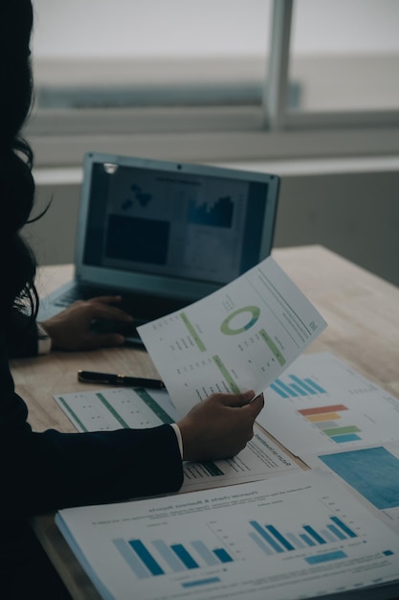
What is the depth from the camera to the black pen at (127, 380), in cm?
204.6
